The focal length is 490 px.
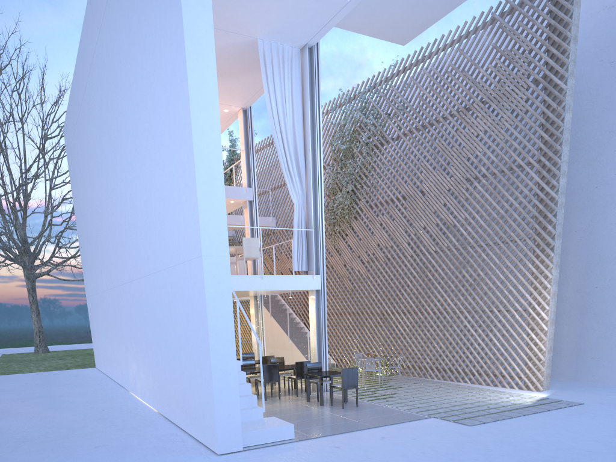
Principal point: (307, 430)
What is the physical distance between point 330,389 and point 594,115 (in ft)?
14.3

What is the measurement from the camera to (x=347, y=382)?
5.03 metres

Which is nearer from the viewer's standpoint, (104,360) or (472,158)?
(472,158)

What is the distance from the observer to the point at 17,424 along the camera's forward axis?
4957 mm

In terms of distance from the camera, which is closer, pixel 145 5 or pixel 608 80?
pixel 145 5

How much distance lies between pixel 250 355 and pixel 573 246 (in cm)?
443

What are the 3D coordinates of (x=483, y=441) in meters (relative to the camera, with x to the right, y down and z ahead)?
(1.33, 0.09, 3.75)

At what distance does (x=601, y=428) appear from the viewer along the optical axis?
13.1 feet

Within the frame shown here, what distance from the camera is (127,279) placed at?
570 centimetres

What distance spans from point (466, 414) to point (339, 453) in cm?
165

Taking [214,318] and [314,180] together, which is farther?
[314,180]

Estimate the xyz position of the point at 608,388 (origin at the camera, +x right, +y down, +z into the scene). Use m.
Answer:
(3.47, -0.47, 5.71)

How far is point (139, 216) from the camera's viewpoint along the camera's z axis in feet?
15.4

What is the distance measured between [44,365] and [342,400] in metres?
8.69

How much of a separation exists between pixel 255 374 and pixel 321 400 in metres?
1.37

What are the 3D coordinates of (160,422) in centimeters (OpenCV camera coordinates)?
(-143, -7, 480)

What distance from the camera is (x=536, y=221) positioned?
17.8 feet

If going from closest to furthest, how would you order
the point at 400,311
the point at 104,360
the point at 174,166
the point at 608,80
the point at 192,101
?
the point at 192,101
the point at 174,166
the point at 608,80
the point at 400,311
the point at 104,360

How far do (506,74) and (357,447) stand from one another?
466 centimetres

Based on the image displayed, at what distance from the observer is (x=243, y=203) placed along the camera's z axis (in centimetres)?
733

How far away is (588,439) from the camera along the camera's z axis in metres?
3.70

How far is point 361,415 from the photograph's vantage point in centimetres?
475

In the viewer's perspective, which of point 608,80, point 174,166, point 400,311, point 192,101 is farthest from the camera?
point 400,311
